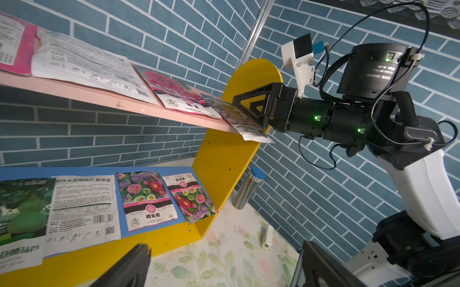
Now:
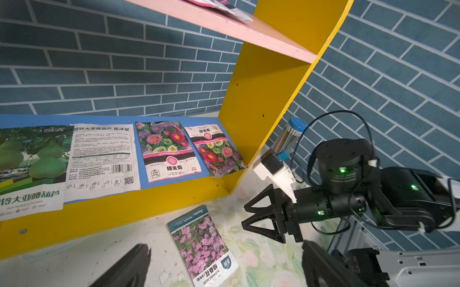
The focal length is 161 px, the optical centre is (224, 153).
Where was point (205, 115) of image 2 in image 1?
[179, 163]
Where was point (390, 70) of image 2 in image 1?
hidden
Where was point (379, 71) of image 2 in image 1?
hidden
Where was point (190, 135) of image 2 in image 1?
[167, 184]
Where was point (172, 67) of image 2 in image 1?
[152, 122]
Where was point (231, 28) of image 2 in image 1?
[209, 122]
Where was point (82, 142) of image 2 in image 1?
[63, 194]
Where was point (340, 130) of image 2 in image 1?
[290, 178]
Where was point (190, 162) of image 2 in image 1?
[167, 209]
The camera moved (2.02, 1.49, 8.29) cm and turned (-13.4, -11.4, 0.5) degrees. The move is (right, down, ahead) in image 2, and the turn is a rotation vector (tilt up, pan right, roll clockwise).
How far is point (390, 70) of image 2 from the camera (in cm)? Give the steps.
Same point in image 1: hidden, so can't triangulate
Depth by eye ~ 48.2 cm
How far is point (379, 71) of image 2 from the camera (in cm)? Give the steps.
Same point in image 1: hidden, so can't triangulate
Depth by eye ~ 49.9 cm
